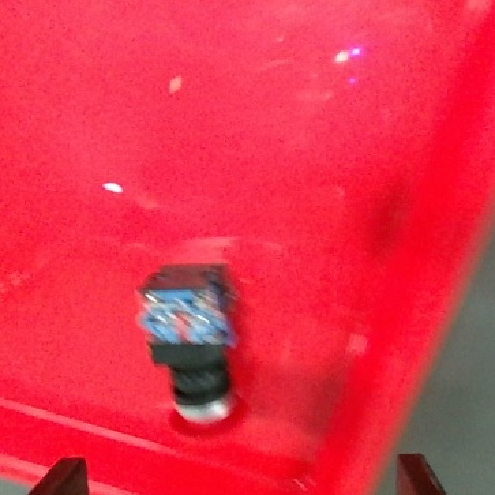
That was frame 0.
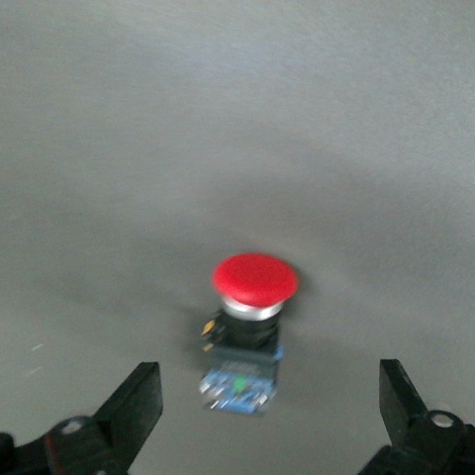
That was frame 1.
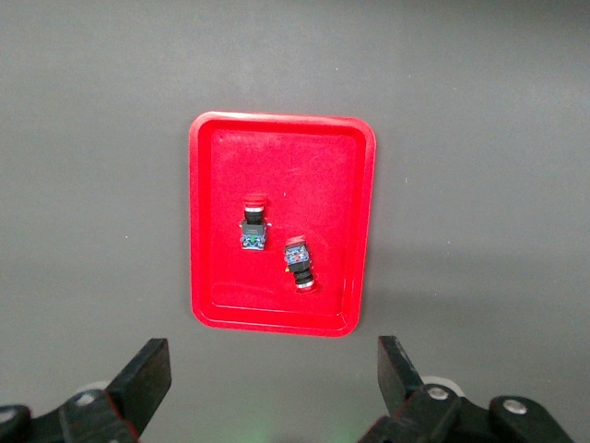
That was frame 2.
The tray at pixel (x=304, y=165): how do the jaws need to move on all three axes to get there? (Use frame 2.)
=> right by 2.0 centimetres / up by 11.8 centimetres / forward by 38.3 centimetres
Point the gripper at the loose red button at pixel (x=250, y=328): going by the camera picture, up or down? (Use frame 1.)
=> up
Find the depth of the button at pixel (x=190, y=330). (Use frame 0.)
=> 22.5 centimetres
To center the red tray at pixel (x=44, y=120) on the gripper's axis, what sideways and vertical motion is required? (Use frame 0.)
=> left by 8.8 centimetres / up by 12.8 centimetres
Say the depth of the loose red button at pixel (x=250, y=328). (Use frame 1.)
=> 18.1 centimetres
